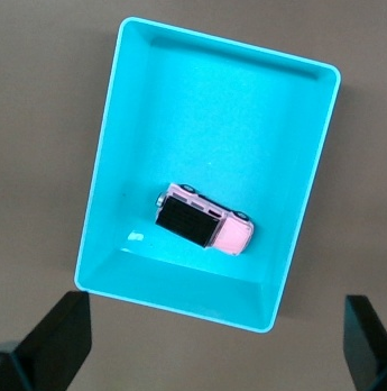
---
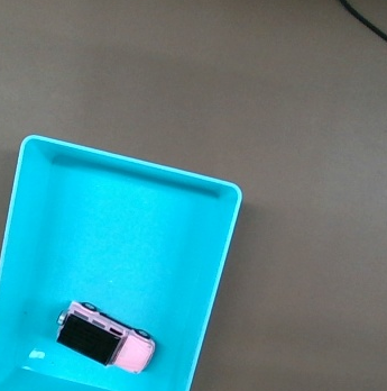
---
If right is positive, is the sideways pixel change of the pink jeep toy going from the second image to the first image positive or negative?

Positive

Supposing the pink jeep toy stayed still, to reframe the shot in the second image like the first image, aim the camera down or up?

Down

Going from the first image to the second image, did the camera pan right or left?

Right

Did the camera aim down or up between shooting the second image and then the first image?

Down

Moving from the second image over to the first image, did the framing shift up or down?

Down

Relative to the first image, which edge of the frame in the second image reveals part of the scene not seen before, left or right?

Right

